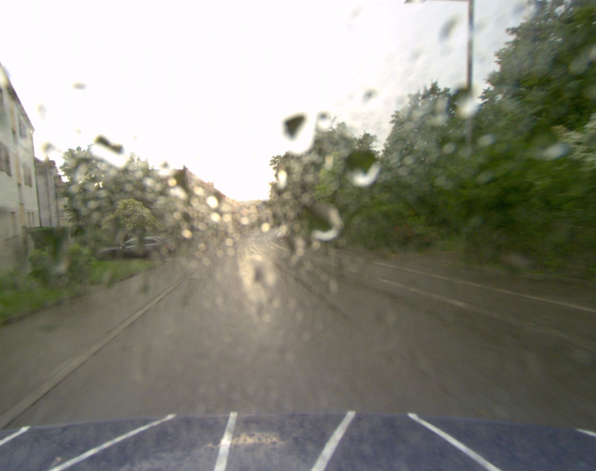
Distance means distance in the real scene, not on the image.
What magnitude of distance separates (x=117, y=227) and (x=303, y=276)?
21.7m

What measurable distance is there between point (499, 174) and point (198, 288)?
8904mm

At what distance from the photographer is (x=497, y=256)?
10.7m

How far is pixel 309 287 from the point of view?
10391 millimetres

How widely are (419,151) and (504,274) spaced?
14.6 metres

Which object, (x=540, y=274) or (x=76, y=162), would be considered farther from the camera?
(x=76, y=162)

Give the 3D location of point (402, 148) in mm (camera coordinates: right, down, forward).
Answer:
(6310, -5586, 23928)

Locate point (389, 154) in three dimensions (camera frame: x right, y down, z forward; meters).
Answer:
(6.64, -6.21, 28.70)

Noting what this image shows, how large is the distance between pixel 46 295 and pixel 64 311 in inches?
41.6

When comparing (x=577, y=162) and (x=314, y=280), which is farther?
(x=314, y=280)

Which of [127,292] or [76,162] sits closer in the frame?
[127,292]

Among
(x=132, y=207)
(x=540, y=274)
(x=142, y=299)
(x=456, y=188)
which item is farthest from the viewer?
(x=132, y=207)

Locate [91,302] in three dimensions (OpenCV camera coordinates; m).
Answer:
(-5.33, 1.73, 8.07)

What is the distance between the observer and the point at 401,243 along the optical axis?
17.7 m

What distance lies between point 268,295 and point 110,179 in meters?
35.8

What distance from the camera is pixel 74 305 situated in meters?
7.64

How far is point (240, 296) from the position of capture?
8964 millimetres

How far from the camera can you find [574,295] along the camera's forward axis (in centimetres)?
820

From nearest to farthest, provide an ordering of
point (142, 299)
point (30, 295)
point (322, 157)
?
point (30, 295), point (142, 299), point (322, 157)

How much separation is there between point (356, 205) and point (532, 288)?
1434 cm

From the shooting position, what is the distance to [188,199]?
112 ft

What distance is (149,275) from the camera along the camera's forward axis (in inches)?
549

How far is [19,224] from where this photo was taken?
14.8m
